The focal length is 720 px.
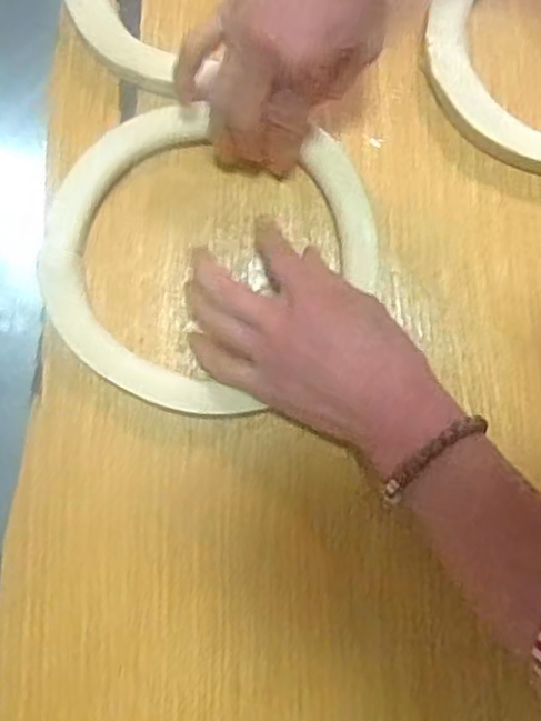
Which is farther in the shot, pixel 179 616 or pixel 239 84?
pixel 179 616

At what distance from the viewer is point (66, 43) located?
0.454 m

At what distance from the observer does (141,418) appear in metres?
0.424

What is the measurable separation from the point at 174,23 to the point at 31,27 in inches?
3.85

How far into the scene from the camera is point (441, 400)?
362mm

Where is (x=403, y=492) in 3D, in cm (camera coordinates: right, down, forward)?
(6.3, 6.3, 35.3)

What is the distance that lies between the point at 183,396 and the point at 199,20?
0.873 ft

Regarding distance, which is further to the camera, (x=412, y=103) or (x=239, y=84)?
(x=412, y=103)

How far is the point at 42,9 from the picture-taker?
1.556 ft

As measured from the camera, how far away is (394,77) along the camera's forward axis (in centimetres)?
46.0

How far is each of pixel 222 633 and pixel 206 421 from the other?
0.124 m

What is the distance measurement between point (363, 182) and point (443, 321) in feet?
0.325

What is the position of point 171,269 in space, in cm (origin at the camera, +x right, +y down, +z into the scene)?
(-6.2, -5.7, 44.4)

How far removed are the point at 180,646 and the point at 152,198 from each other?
268 millimetres

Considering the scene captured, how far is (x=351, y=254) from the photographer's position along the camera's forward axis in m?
0.443

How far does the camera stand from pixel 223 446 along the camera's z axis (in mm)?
426

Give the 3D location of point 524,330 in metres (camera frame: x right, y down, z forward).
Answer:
(0.151, -0.019, 0.437)

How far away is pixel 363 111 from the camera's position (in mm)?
458

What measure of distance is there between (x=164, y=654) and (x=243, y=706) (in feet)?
0.176

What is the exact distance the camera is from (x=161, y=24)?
48.6 centimetres
